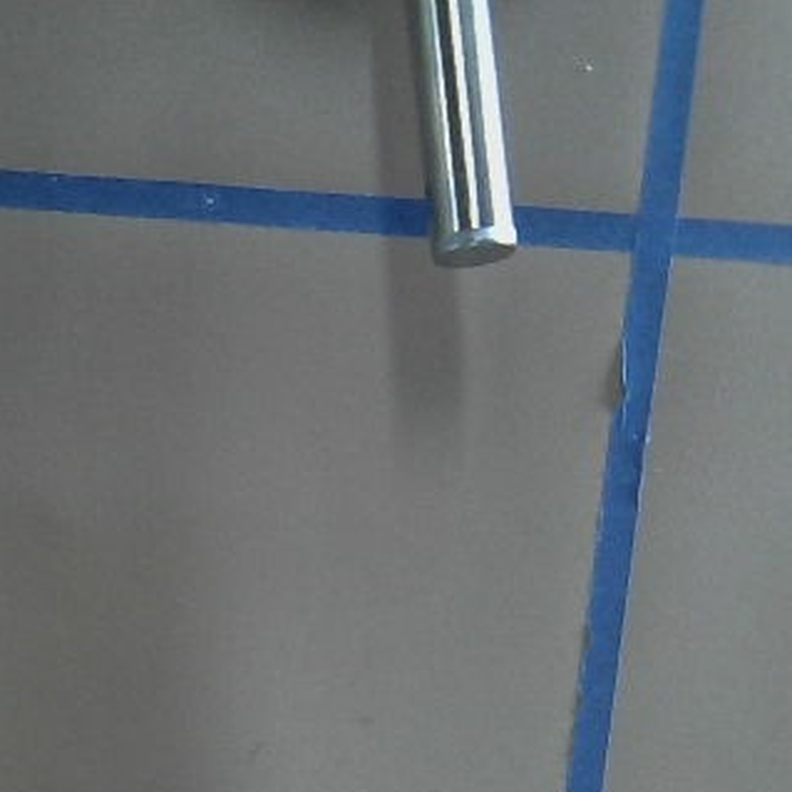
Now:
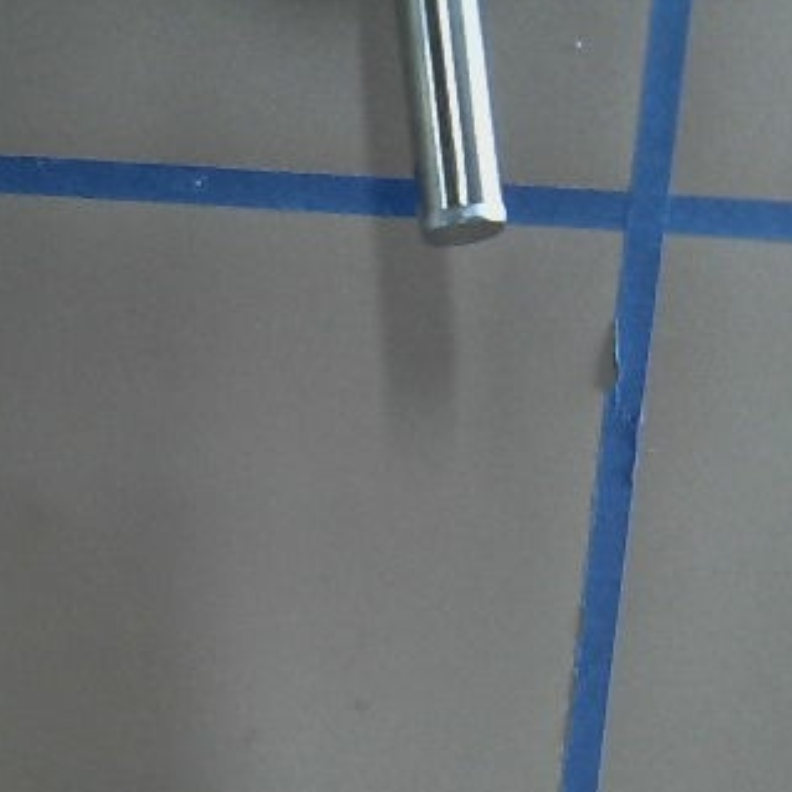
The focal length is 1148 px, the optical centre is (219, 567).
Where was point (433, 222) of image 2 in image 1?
[444, 244]
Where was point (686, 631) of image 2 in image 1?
[690, 650]
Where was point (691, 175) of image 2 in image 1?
[699, 198]
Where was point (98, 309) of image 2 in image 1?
[109, 324]
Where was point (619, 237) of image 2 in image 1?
[627, 258]
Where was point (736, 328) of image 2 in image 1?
[742, 350]
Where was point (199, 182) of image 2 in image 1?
[211, 200]
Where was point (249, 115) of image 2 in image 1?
[261, 134]
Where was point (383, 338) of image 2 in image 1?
[392, 356]
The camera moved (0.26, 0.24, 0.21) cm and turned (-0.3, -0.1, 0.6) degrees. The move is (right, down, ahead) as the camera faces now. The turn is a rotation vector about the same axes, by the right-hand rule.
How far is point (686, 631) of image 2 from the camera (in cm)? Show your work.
In image 1: (690, 650)
Lens distortion: small
Corrected for the turn = (690, 650) rotated by (0.3, 0.1, -0.6) degrees = (693, 639)
Parallax in y = 639 - 631 = 8 px, too small to triangulate
Depth by eye ≈ 31.2 cm
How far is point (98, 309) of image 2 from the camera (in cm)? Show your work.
In image 1: (109, 324)
Lens distortion: small
Corrected for the turn = (109, 324) rotated by (0.3, 0.1, -0.6) degrees = (108, 319)
Parallax in x = 108 - 98 = 10 px
Pixels from centre = 108 - 219 = -111 px
Depth = (focal length * move right - pixels from centre * move ahead) / parallax = (1148 * 0.26 - (-111) * 0.21) / 10 = (298.48 - (-23.31)) / 10 = 321.79 / 10 = 32.2 cm
